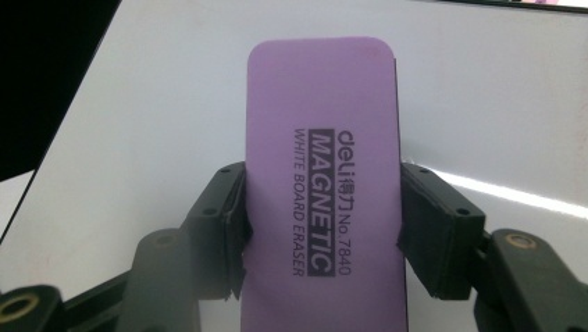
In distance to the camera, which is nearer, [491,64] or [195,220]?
[195,220]

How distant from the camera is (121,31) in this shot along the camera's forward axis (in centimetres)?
26.4

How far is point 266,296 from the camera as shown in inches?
3.66

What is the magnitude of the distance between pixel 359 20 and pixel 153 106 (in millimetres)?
159

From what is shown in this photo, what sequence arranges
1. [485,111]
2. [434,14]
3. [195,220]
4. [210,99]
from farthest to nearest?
[210,99] → [434,14] → [485,111] → [195,220]

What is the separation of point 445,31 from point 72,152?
0.28 meters

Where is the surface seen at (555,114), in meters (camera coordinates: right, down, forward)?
(0.124, -0.024, 0.142)

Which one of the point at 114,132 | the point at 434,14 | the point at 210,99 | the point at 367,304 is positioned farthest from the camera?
the point at 114,132

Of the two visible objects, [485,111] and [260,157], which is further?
[485,111]

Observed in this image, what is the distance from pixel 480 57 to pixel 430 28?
0.03 m

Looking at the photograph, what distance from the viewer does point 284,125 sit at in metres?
0.10

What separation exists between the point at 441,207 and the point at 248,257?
58 millimetres

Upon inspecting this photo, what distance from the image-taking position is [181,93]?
0.725ft

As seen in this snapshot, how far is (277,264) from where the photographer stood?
0.09m

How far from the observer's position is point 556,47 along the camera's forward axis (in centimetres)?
14.9

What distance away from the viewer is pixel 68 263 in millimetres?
218

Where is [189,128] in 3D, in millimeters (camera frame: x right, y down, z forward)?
(-73, -26, 210)

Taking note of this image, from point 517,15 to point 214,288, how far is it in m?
0.20

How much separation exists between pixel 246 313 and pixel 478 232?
68 mm

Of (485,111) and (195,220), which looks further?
(485,111)

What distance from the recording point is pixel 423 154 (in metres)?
0.16

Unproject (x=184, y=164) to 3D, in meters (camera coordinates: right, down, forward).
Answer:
(-0.074, -0.001, 0.204)

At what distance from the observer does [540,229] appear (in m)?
0.13
